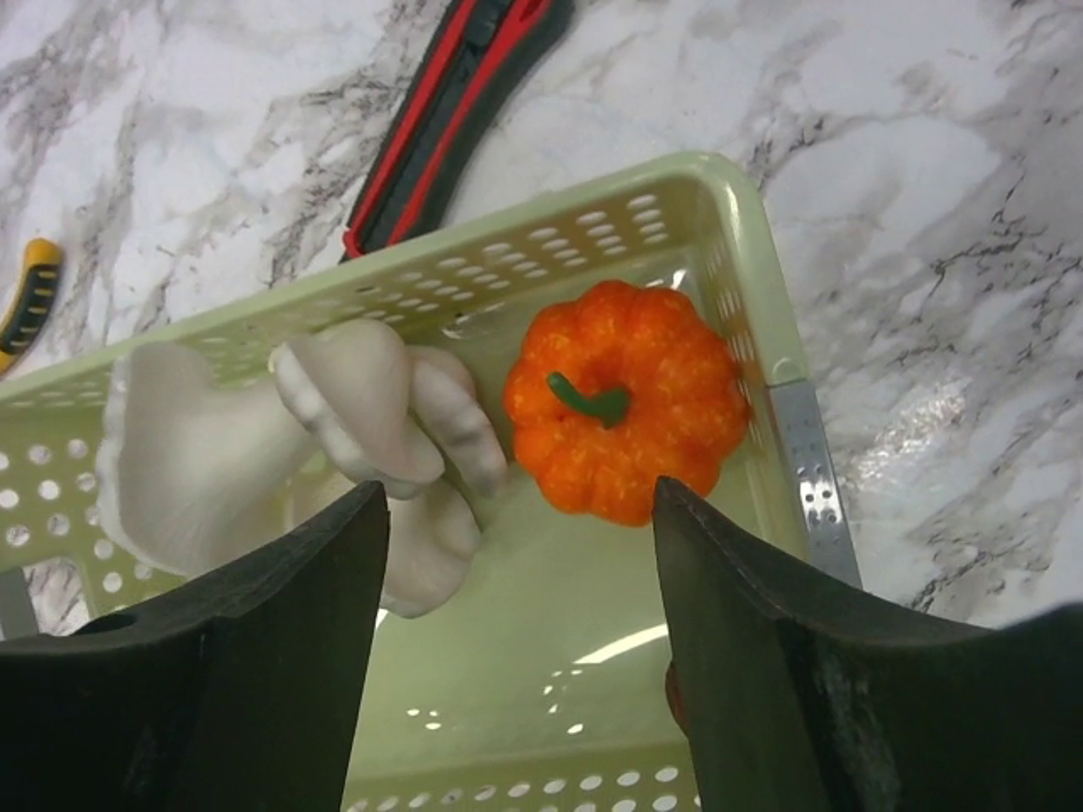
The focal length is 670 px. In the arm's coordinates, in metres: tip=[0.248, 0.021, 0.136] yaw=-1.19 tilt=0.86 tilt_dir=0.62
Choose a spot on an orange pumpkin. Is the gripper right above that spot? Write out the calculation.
Orange pumpkin: at (626, 401)
Spot straight below the gripper: (582, 462)
Gap right in the picture: about 0.014 m
Gap up in the picture: about 0.020 m
Picture right, in the arm's axes = (cos(yaw), sin(yaw)) = (cos(-1.19), sin(-1.19)) = (0.372, -0.928)
Picture up, in the arm's axes = (-sin(yaw), cos(yaw)) = (0.928, 0.372)
Move = gap right * picture right + gap up * picture up = 0.014 * (0.372, -0.928) + 0.020 * (0.928, 0.372) = (0.024, -0.006) m
Goal = tip + move = (0.248, 0.021) + (0.024, -0.006) = (0.272, 0.015) m
Distance to move = sqrt(0.024^2 + (-0.006)^2) = 0.025 m
Lined up (within 0.02 m)? 0.025 >= 0.02, so no
